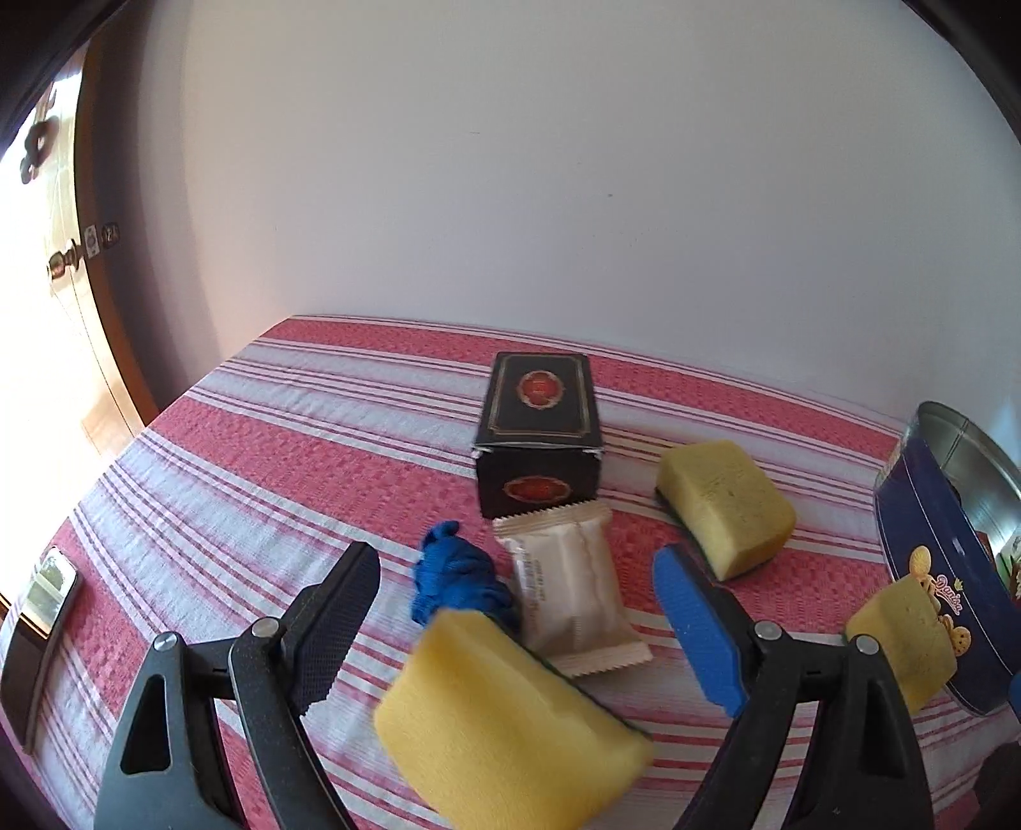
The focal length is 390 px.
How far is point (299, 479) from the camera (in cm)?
20.7
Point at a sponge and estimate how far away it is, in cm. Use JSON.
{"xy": [728, 502], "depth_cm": 15.9}
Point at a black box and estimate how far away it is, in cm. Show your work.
Location: (536, 447)
Edges: (476, 437), (598, 421)
Apparent span = sqrt((598 - 476)^2 + (437 - 421)^2) = 123 px
Physical span ≈ 5.4 cm
Depth = focal length * physical span / apparent span = 390 * 5.4 / 123 = 17.1 cm
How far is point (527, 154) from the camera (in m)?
0.259
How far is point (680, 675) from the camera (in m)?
0.126
